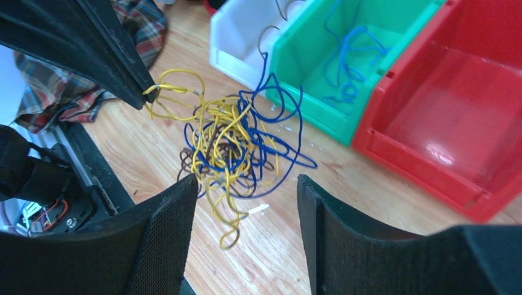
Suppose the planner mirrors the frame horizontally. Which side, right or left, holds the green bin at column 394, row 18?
left

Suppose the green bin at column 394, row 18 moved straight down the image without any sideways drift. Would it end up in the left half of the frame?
no

